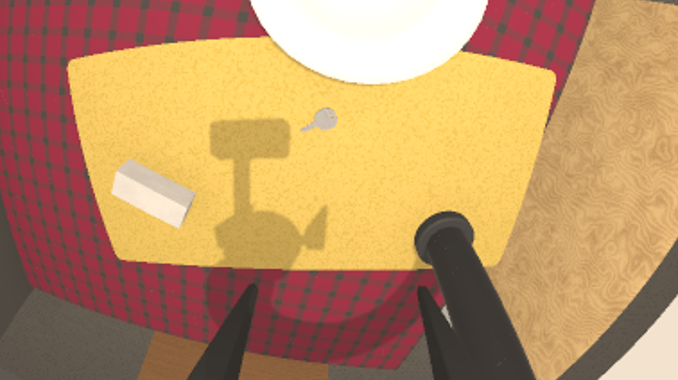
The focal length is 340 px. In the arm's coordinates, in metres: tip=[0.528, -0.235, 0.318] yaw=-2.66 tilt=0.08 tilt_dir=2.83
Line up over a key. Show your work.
Key: at (323, 120)
Spot straight below the gripper: (326, 116)
Offset right in the picture ≈ -0.003 m
Offset up in the picture ≈ -0.005 m
Picture right, in the arm's axes = (cos(yaw), sin(yaw)) = (cos(-2.66), sin(-2.66)) = (-0.886, -0.463)
Picture up, in the arm's axes = (-sin(yaw), cos(yaw)) = (0.463, -0.886)
Move = offset right × picture right + offset up × picture up = -0.003 × (-0.886, -0.463) + (-0.005) × (0.463, -0.886) = (0.000, 0.006) m
Goal = tip + move = (0.528, -0.235) + (0.000, 0.006) = (0.528, -0.229) m
Distance to move = √(0.000² + 0.006²) = 0.006 m
Lined up already (within 0.02 m)? 0.006 < 0.02, so yes
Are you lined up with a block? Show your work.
Block: at (153, 192)
Spot straight below the gripper: (326, 116)
Offset right in the picture ≈ -0.220 m
Offset up in the picture ≈ -0.076 m
Picture right, in the arm's axes = (cos(yaw), sin(yaw)) = (cos(-2.66), sin(-2.66)) = (-0.886, -0.463)
Picture up, in the arm's axes = (-sin(yaw), cos(yaw)) = (0.463, -0.886)
Move = offset right × picture right + offset up × picture up = -0.220 × (-0.886, -0.463) + (-0.076) × (0.463, -0.886) = (0.160, 0.169) m
Goal = tip + move = (0.528, -0.235) + (0.160, 0.169) = (0.688, -0.066) m
Distance to move = √(0.160² + 0.169²) = 0.233 m
Lined up (within 0.02 m)? 0.233 ≥ 0.02, so no
